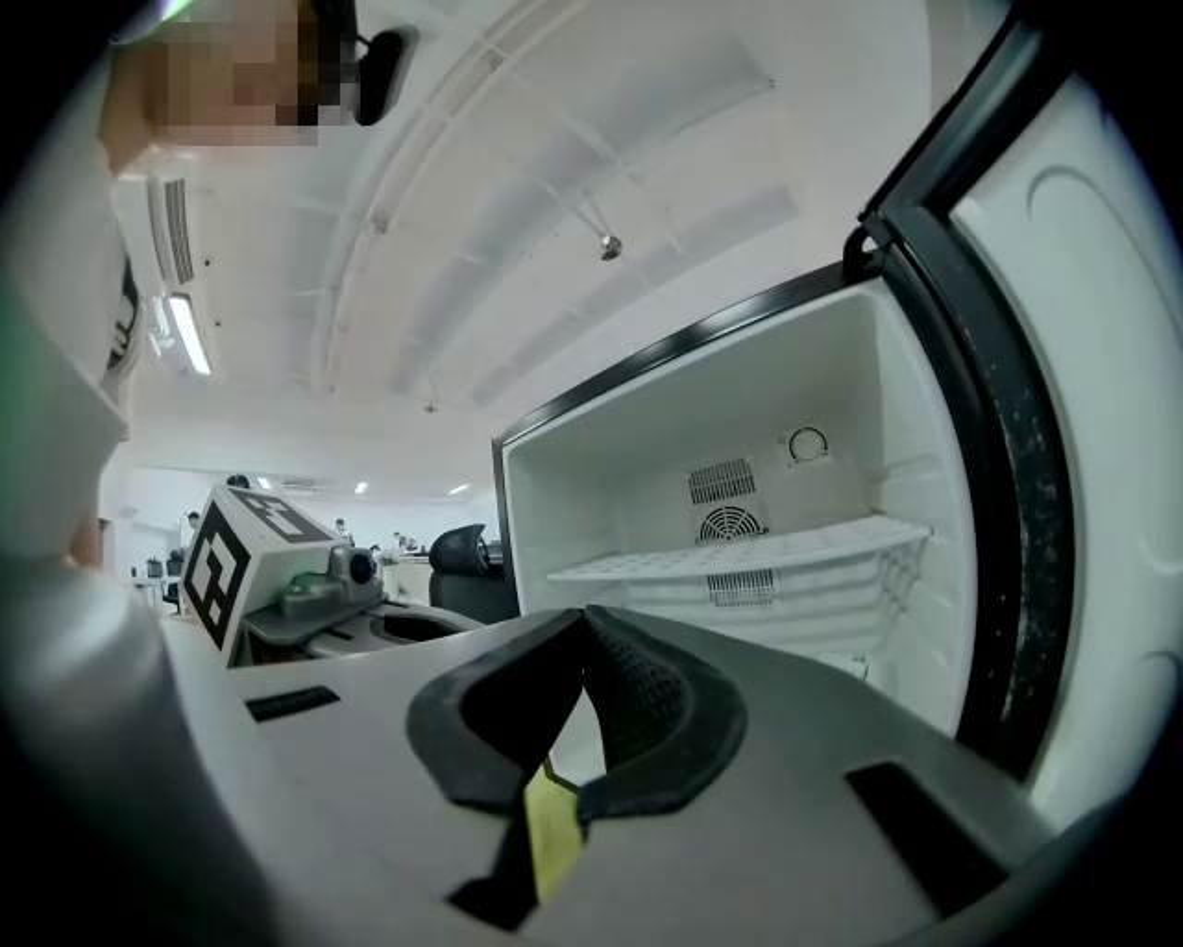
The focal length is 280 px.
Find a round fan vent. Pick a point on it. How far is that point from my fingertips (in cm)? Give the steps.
Where the fingertips would meet: at (571, 602), depth ≈ 10.7 cm
Round fan vent: at (729, 520), depth ≈ 34.8 cm
Ahead = object depth - fingertip depth = 34.8 - 10.7 = 24.1 cm
Right of the fingertips ≈ 19.4 cm
Down from the fingertips ≈ 1.3 cm
Straight-line distance = sqrt(ahead^2 + right^2 + down^2) = sqrt(24.1^2 + 19.4^2 + 1.3^2) = 31.0 cm
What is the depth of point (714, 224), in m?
2.010
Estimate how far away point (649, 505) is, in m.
0.427
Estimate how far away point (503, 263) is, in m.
2.244
